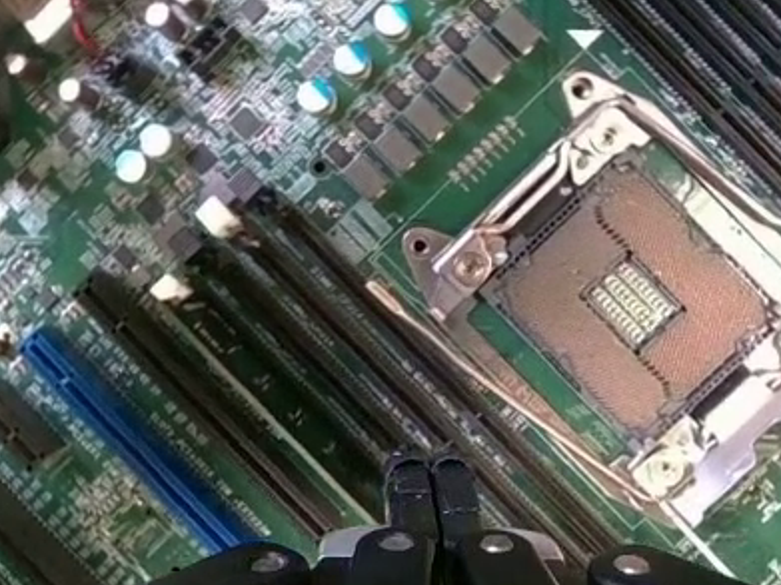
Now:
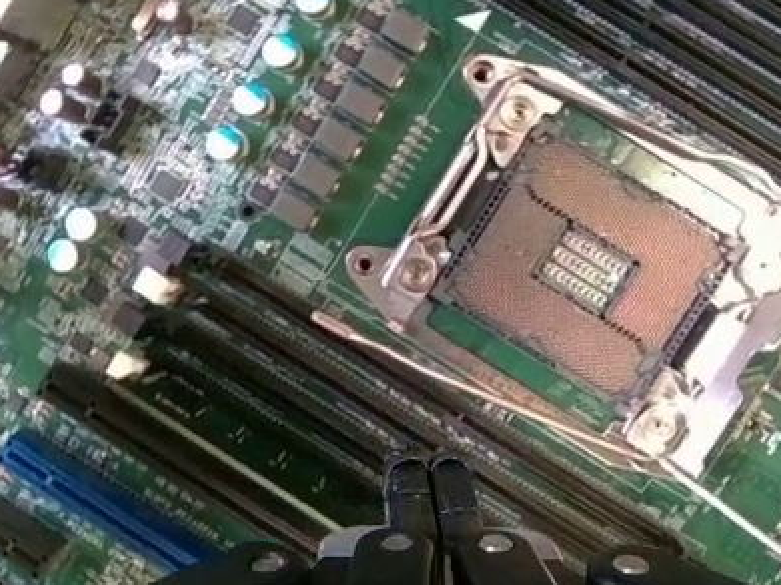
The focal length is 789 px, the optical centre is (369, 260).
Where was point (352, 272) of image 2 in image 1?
[406, 251]
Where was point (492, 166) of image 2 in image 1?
[567, 182]
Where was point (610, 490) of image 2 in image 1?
[602, 519]
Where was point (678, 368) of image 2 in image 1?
[697, 418]
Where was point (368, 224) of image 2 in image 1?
[433, 209]
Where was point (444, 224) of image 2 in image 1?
[508, 226]
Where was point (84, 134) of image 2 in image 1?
[180, 54]
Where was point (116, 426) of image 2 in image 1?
[143, 344]
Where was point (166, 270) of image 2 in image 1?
[229, 205]
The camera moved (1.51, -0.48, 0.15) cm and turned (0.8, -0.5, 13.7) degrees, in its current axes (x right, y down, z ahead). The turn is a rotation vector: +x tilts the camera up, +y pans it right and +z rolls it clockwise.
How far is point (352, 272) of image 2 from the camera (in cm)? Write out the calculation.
Match in image 1: (406, 251)
Lens distortion: small
Corrected for the turn = (406, 251) rotated by (-0.8, 0.5, -13.7) degrees = (411, 253)
Shift in x = 411 - 352 = 59 px
Pixels from centre = 411 - 369 = 42 px
Depth = (focal length * move right - pixels from centre * move ahead) / shift = (789 * 1.51 - 42 * 0.15) / 59 = (1191.39 - 6.3) / 59 = 1185.09 / 59 = 20.1 cm
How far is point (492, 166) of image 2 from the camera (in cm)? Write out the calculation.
Match in image 1: (567, 182)
Lens distortion: small
Corrected for the turn = (567, 182) rotated by (-0.8, 0.5, -13.7) degrees = (551, 147)
Shift in x = 551 - 492 = 59 px
Pixels from centre = 551 - 369 = 182 px
Depth = (focal length * move right - pixels from centre * move ahead) / shift = (789 * 1.51 - 182 * 0.15) / 59 = (1191.39 - 27.3) / 59 = 1164.09 / 59 = 19.7 cm
